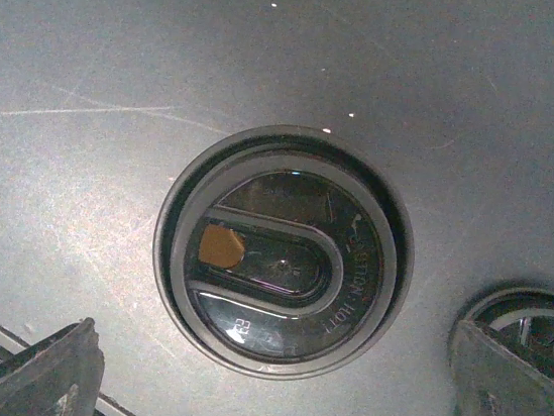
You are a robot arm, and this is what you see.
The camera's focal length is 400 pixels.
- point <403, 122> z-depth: 0.24 m
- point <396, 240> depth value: 0.12 m
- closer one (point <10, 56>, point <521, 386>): Point <521, 386>
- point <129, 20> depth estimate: 0.23 m
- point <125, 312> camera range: 0.25 m
